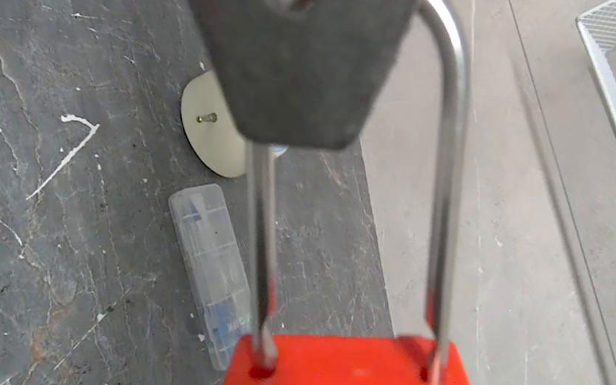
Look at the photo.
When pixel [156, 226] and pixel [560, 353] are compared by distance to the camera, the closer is pixel [156, 226].
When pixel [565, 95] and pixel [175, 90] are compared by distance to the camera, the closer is pixel [175, 90].
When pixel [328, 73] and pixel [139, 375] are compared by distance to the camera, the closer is pixel [328, 73].
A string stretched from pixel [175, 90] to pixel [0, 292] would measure 19.2 cm.
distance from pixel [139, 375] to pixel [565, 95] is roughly 49.6 cm
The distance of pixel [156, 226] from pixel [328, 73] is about 32.1 cm.
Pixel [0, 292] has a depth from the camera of 27.0 cm.
